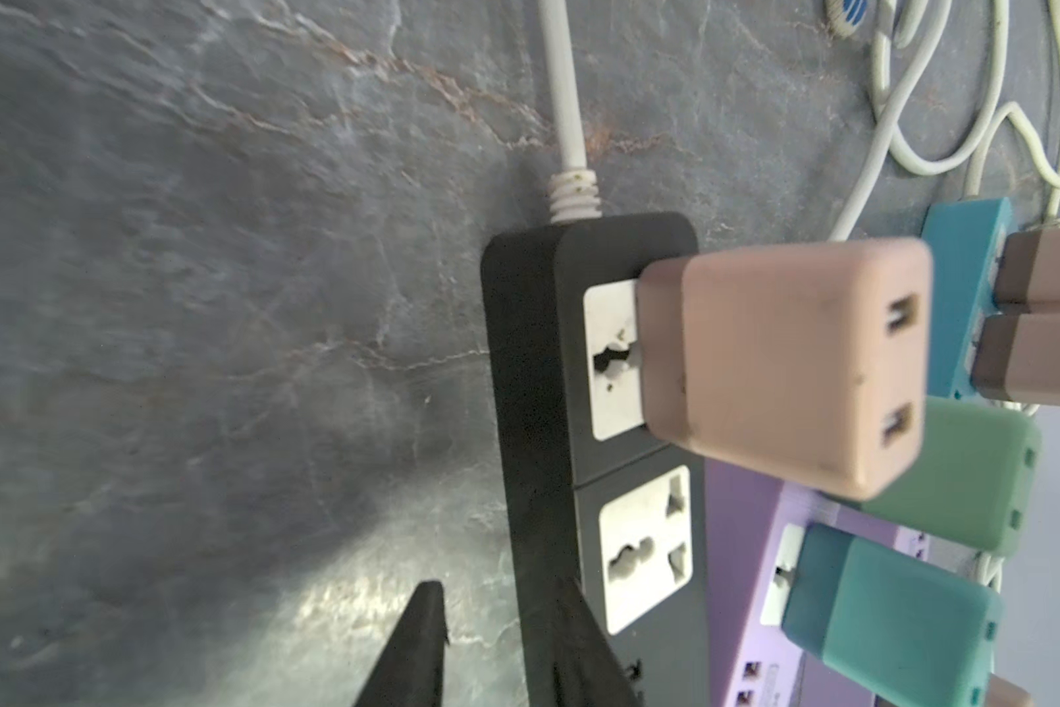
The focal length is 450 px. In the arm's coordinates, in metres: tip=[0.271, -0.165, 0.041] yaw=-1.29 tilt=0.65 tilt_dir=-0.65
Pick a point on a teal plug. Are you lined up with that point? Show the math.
Teal plug: at (895, 622)
Going straight down, the gripper lands at: (425, 546)
Offset right in the picture ~ 0.131 m
Offset up in the picture ~ -0.032 m
Picture right, in the arm's axes = (cos(yaw), sin(yaw)) = (cos(-1.29), sin(-1.29)) = (0.277, -0.961)
Picture up, in the arm's axes = (-sin(yaw), cos(yaw)) = (0.961, 0.277)
Move = offset right * picture right + offset up * picture up = 0.131 * (0.277, -0.961) + (-0.032) * (0.961, 0.277) = (0.006, -0.135) m
New position = tip + move = (0.271, -0.165) + (0.006, -0.135) = (0.277, -0.300) m
Distance to move = sqrt(0.006**2 + (-0.135)**2) = 0.135 m
Lined up (within 0.02 m)? 0.135 >= 0.02, so no
